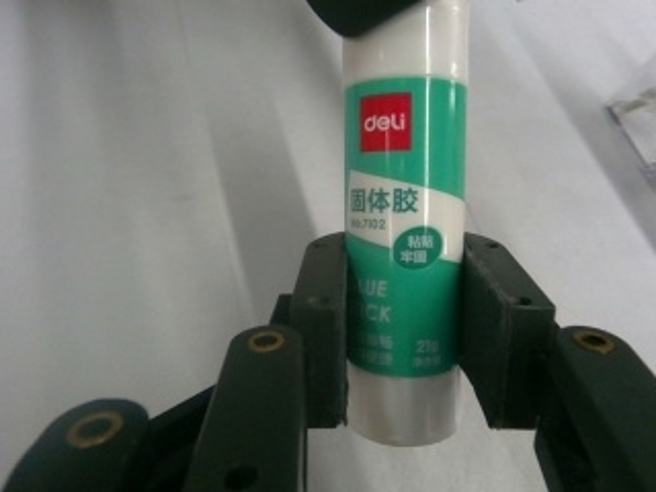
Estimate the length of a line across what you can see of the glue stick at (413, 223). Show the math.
Actual size ≈ 2.3 cm
Edges: (347, 223), (462, 223)
Apparent size = 462 - 347 = 115 px
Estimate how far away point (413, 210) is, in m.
0.084
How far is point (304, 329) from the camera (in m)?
0.073
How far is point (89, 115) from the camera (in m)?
0.153
